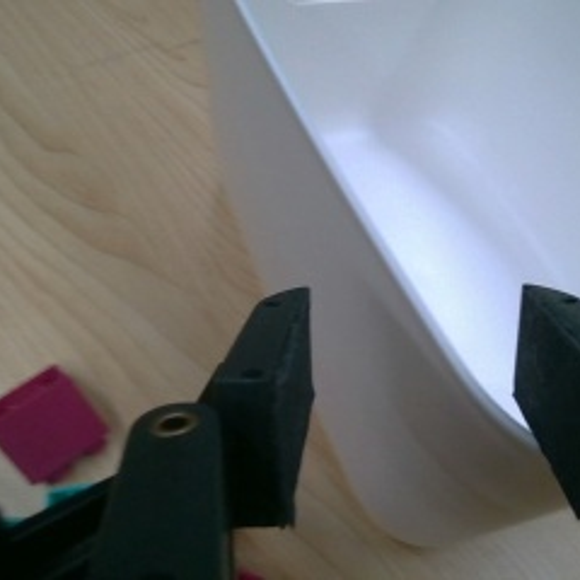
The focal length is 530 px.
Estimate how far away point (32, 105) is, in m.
0.305
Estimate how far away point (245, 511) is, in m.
0.074
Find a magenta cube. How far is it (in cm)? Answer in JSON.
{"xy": [44, 421], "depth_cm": 19.2}
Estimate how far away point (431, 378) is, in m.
0.105
